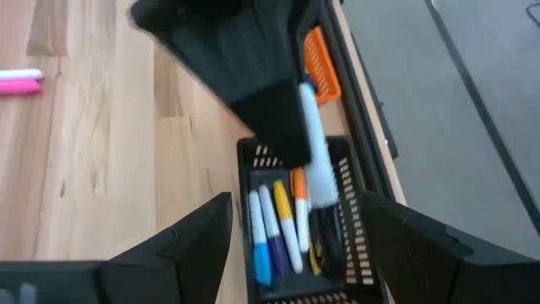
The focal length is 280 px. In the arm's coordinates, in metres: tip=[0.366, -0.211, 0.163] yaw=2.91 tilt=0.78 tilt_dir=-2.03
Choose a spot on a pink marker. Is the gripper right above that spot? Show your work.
Pink marker: at (13, 87)
Where the gripper would land: (251, 234)
Gap right in the image ≈ -0.239 m
Gap up in the image ≈ 0.142 m
Image right, in the arm's axes = (cos(yaw), sin(yaw)) = (cos(2.91), sin(2.91)) = (-0.973, 0.230)
Image up, in the arm's axes = (-sin(yaw), cos(yaw)) = (-0.230, -0.973)
Move = gap right · image right + gap up · image up = -0.239 · (-0.973, 0.230) + 0.142 · (-0.230, -0.973) = (0.200, -0.193) m
Goal = tip + move = (0.366, -0.211) + (0.200, -0.193) = (0.566, -0.404) m
Distance to move = √(0.200² + (-0.193)²) = 0.278 m
Lined up (within 0.02 m)? 0.278 ≥ 0.02, so no
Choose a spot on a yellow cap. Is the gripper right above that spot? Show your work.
Yellow cap: at (280, 193)
Where the gripper would land: (251, 234)
Gap right in the image ≈ 0.034 m
Gap up in the image ≈ 0.044 m
Image right, in the arm's axes = (cos(yaw), sin(yaw)) = (cos(2.91), sin(2.91)) = (-0.973, 0.230)
Image up, in the arm's axes = (-sin(yaw), cos(yaw)) = (-0.230, -0.973)
Move = gap right · image right + gap up · image up = 0.034 · (-0.973, 0.230) + 0.044 · (-0.230, -0.973) = (-0.043, -0.035) m
Goal = tip + move = (0.366, -0.211) + (-0.043, -0.035) = (0.323, -0.246) m
Distance to move = √((-0.043)² + (-0.035)²) = 0.055 m
Lined up (within 0.02 m)? 0.055 ≥ 0.02, so no
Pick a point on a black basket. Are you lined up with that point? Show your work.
Black basket: at (305, 288)
Where the gripper would land: (251, 234)
Gap right in the image ≈ 0.059 m
Gap up in the image ≈ -0.044 m
Image right, in the arm's axes = (cos(yaw), sin(yaw)) = (cos(2.91), sin(2.91)) = (-0.973, 0.230)
Image up, in the arm's axes = (-sin(yaw), cos(yaw)) = (-0.230, -0.973)
Move = gap right · image right + gap up · image up = 0.059 · (-0.973, 0.230) + (-0.044) · (-0.230, -0.973) = (-0.047, 0.056) m
Goal = tip + move = (0.366, -0.211) + (-0.047, 0.056) = (0.319, -0.155) m
Distance to move = √((-0.047)² + 0.056²) = 0.073 m
Lined up (within 0.02 m)? 0.073 ≥ 0.02, so no
